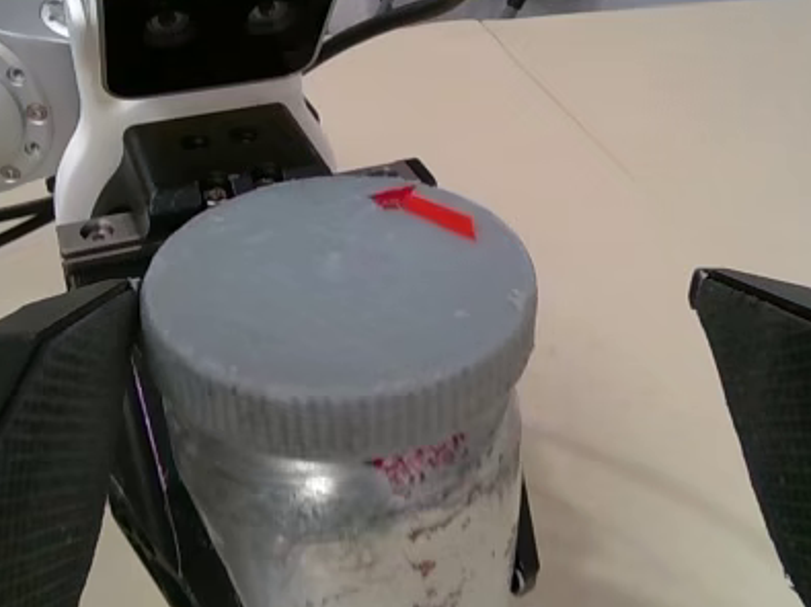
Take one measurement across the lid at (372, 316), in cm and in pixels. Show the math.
Real span ≈ 4.5 cm
Endpoints: (144, 316), (532, 316)
Span in the image = 532 − 144 = 388 px
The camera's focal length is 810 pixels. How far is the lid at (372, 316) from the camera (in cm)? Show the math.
Distance = focal length × real span ÷ span in the image = 810 × 4.5 ÷ 388 = 9.4 cm
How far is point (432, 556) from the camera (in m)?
0.10
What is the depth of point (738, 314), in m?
0.09
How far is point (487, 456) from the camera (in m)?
0.10
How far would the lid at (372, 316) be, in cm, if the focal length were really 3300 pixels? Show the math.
Distance = focal length × real span ÷ span in the image = 3300 × 4.5 ÷ 388 = 38.3 cm
